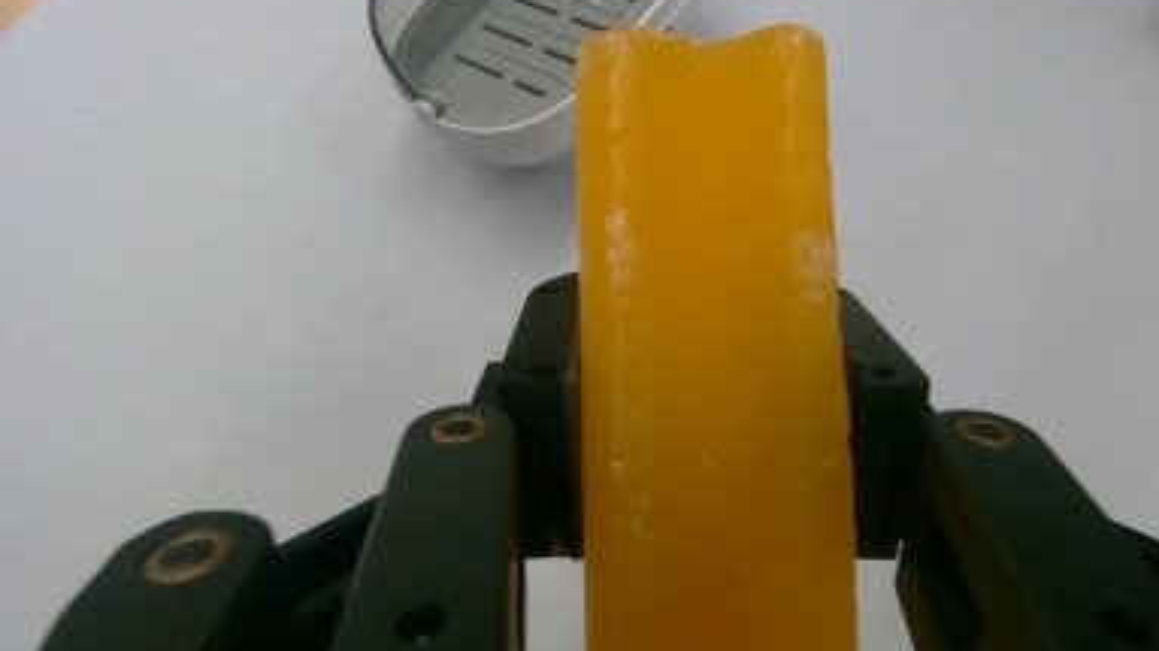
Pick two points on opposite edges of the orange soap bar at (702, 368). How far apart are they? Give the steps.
True size ≈ 3.2 cm
Edges: (582, 371), (842, 365)
Size in pixels = √((842 − 582)² + (371 − 365)²) = 260 px
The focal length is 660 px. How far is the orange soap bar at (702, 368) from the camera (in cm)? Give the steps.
Depth = focal length × true size / size in pixels = 660 × 3.2 / 260 = 8.1 cm
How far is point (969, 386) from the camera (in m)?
0.241
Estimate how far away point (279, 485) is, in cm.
23.0
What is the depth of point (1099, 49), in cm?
27.8
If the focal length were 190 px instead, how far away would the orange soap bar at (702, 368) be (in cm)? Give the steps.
Depth = focal length × true size / size in pixels = 190 × 3.2 / 260 = 2.3 cm
